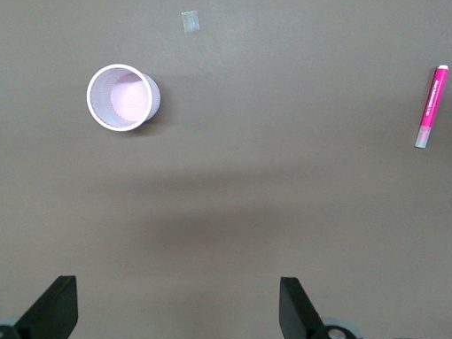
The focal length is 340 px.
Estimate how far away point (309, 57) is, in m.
0.529
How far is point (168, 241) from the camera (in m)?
0.599
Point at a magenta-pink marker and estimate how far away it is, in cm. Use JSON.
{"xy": [440, 80], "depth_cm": 52.2}
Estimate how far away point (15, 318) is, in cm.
63.8
